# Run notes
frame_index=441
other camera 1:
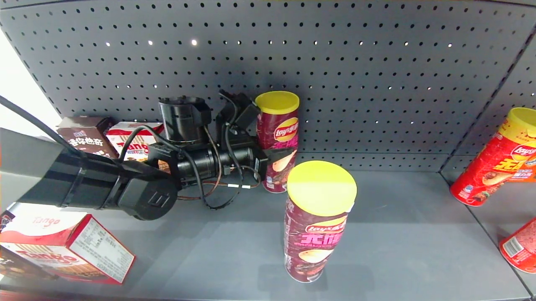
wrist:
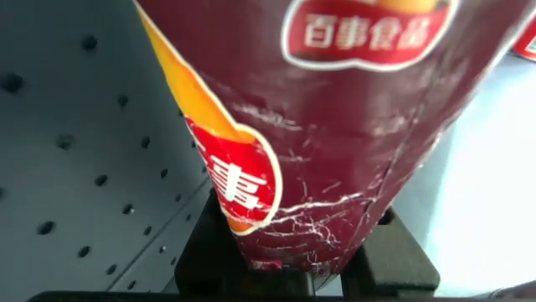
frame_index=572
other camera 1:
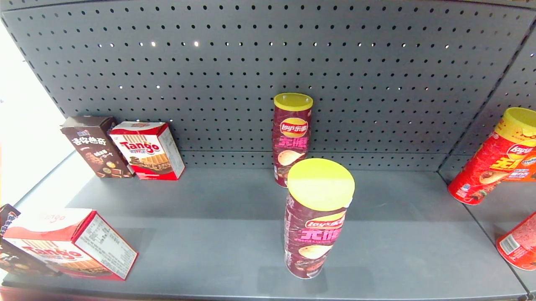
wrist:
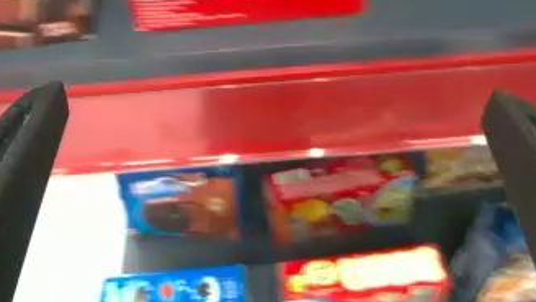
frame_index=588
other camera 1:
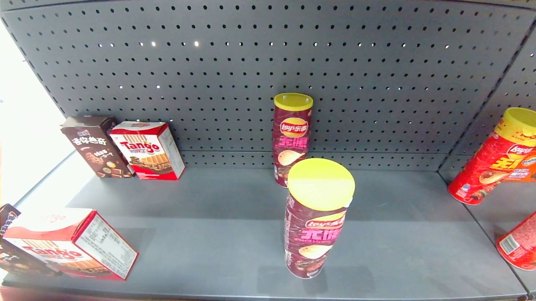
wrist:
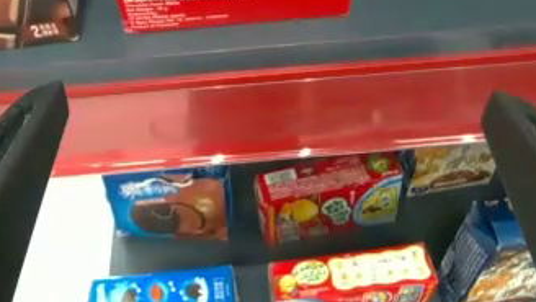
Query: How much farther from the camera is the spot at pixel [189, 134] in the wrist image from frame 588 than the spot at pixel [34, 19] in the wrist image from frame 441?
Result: 143 mm
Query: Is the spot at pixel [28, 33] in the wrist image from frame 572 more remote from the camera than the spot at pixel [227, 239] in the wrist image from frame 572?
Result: no
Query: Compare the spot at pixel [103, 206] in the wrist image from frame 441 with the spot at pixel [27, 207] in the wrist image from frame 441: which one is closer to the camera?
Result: the spot at pixel [27, 207] in the wrist image from frame 441
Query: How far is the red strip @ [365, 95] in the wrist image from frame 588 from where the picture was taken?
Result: 213 mm
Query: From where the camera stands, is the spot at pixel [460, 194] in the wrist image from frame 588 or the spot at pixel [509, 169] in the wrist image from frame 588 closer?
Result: the spot at pixel [509, 169] in the wrist image from frame 588
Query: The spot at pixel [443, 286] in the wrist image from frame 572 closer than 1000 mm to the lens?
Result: yes
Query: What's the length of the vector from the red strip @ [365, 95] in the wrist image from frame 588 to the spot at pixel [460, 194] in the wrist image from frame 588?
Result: 437 mm
